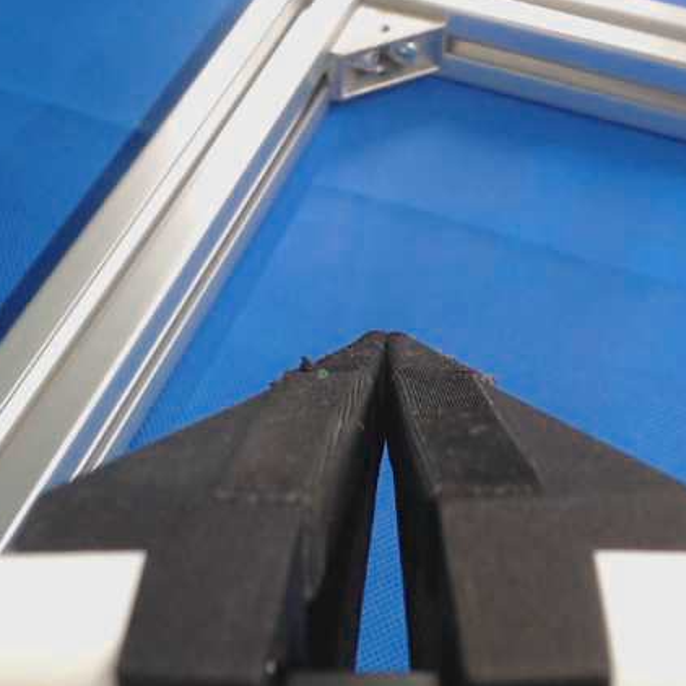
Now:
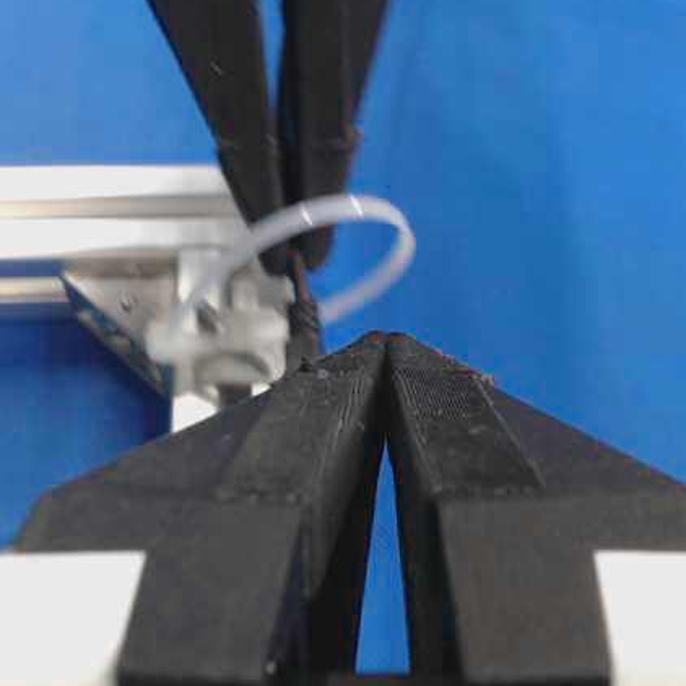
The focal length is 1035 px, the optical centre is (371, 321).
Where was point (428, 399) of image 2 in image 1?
on the gripper
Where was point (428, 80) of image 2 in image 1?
out of view
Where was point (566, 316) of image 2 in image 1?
out of view
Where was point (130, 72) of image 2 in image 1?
out of view
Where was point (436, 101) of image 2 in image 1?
out of view
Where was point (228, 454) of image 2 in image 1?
on the gripper
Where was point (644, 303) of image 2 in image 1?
out of view
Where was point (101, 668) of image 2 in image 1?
on the gripper
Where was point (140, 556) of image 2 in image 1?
on the gripper
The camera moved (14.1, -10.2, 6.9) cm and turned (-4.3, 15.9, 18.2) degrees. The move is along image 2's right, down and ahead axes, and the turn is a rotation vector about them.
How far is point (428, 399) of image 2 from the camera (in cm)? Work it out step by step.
Match in image 1: it moves with the camera, so can't triangulate
Depth by eye ≈ 11.1 cm
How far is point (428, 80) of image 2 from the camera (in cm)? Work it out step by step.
Match in image 1: out of view, so can't triangulate
Depth by eye ≈ 34.1 cm
